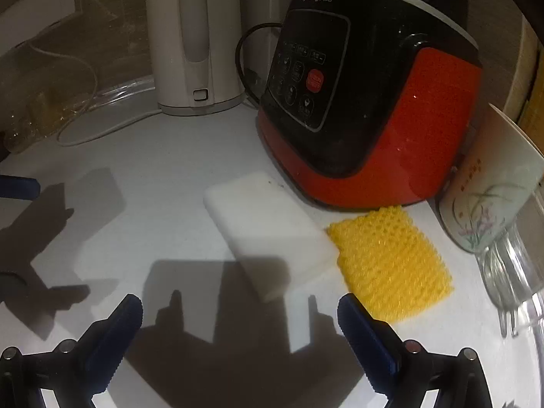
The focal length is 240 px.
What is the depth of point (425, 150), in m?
0.142
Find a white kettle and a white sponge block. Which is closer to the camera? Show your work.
White kettle: at (193, 44), depth ≈ 19.2 cm
White sponge block: at (281, 249), depth ≈ 15.4 cm
Compare the depths: 15.4 < 19.2
Answer: white sponge block
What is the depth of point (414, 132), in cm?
12.7
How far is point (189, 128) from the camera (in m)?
0.292
